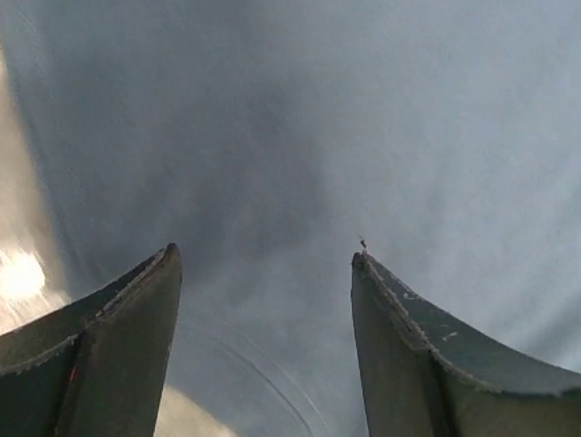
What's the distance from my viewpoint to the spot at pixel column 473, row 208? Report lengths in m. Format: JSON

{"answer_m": 0.201}

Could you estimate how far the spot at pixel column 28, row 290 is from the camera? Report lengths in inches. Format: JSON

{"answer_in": 6.0}

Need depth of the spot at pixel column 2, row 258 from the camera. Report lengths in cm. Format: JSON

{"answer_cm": 14.7}

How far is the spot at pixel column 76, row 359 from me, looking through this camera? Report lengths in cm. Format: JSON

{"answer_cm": 8.0}

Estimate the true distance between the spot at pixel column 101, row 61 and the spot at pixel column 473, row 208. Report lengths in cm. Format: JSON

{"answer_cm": 14.1}

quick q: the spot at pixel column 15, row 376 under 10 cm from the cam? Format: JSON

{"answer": true}

